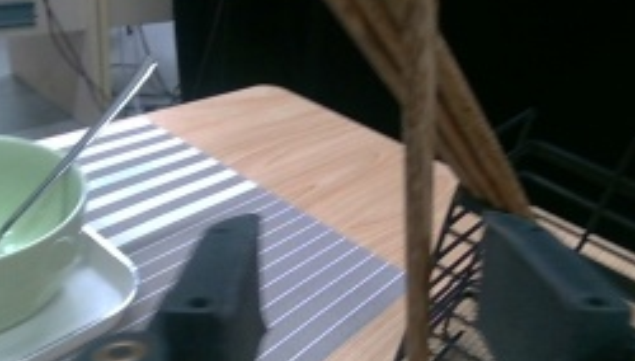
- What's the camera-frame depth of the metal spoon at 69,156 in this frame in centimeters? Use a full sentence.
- The metal spoon at 69,156 lies at roughly 30 cm from the camera.
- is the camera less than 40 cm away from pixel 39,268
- yes
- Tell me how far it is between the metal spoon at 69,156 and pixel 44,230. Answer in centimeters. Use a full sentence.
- The segment joining the metal spoon at 69,156 and pixel 44,230 has a length of 5 cm.
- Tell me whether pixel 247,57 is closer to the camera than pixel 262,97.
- no
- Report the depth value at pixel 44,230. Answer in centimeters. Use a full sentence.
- From the viewpoint of this photo, pixel 44,230 is 31 cm away.
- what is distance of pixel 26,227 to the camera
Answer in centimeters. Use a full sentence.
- The camera's distance to pixel 26,227 comes out to 30 cm.
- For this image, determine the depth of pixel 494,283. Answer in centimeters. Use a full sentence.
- In camera coordinates, pixel 494,283 has a depth of 9 cm.
